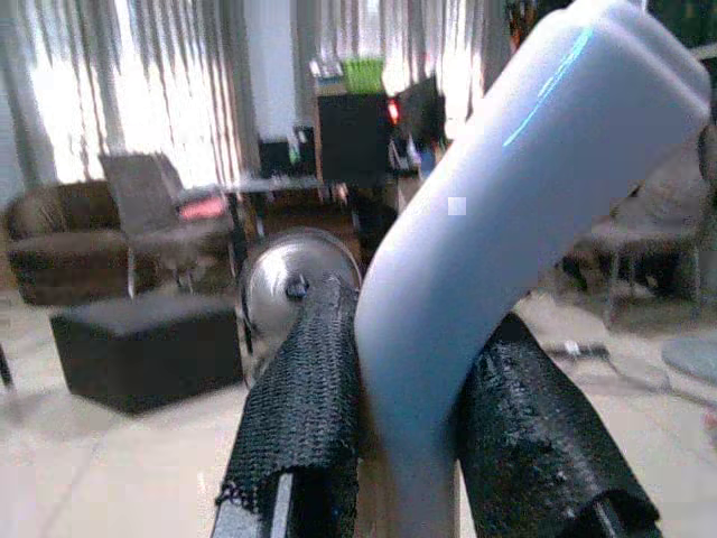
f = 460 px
1. Estimate depth: the pale grip @ (493, 258). Give it in millimeters. Roughly is fine.
64 mm
2. What distance is point (570, 18) from the camera at? Give it in millimeters. Roughly is fine.
64 mm
3. what depth is point (468, 280) at
Give it in millimeters. Roughly is fine.
65 mm
4. the depth at point (499, 331)? Give it in millimeters. Roughly is fine.
74 mm
5. Give the 3D distance separating point (499, 331) and point (626, 18). Give it in millimeters. Roughly is fine.
48 mm
6. Distance of the pale grip @ (493, 258) relative to point (570, 18)? Give it in millimeters. Roughly is fine.
36 mm
